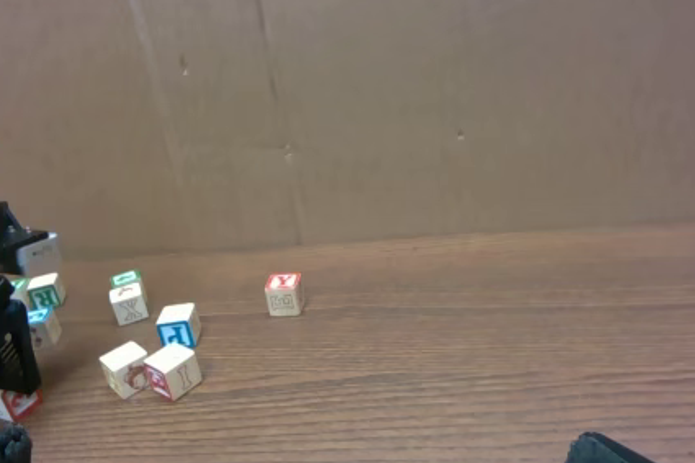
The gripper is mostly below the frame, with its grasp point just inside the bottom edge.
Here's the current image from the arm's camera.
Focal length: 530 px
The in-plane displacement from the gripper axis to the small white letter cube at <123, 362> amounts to 0.154 m left and 0.178 m down.
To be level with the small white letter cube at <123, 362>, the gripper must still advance 0.281 m.
